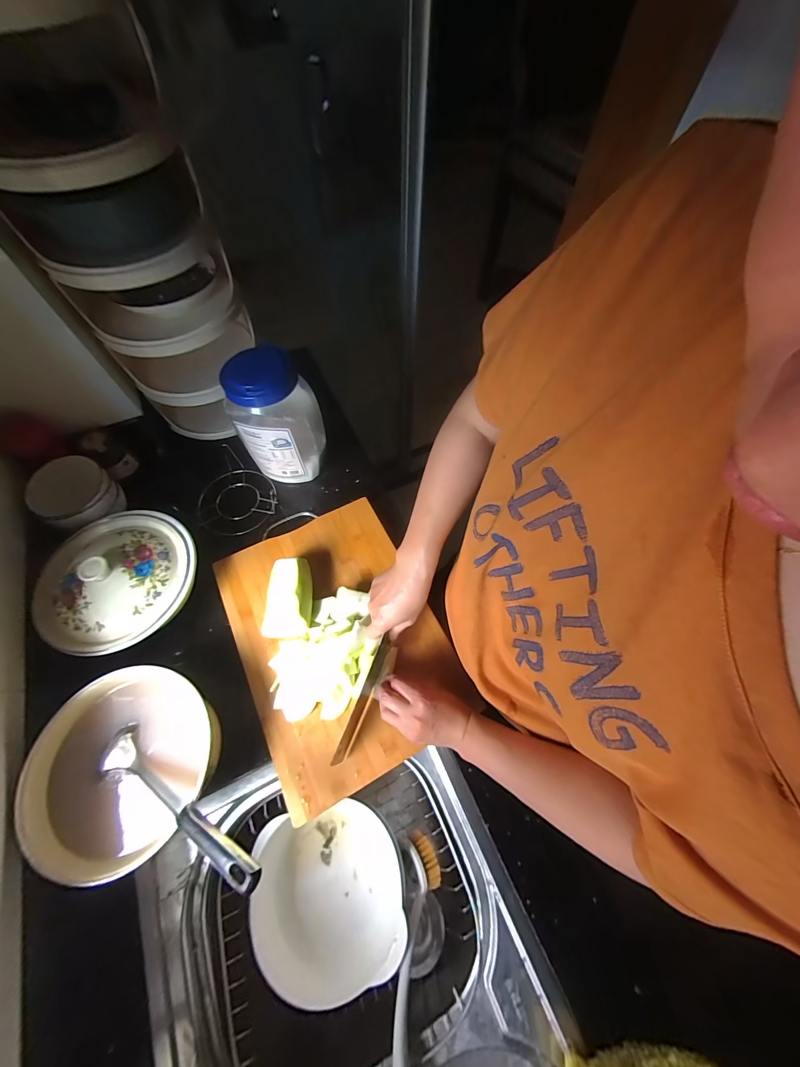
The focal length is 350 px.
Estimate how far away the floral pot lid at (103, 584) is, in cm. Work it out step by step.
Endpoints: (35, 585), (193, 585)
Actual size ≈ 22.9 cm
Apparent size = 193 − 35 = 158 px
Distance = focal length × actual size / apparent size = 350 × 22.9 / 158 = 50.7 cm
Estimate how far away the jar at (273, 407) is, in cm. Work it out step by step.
Endpoints: (246, 349), (310, 482)
Actual size ≈ 25.9 cm
Apparent size = √((310 − 246)² + (482 − 349)²) = 148 px
Distance = focal length × actual size / apparent size = 350 × 25.9 / 148 = 61.2 cm
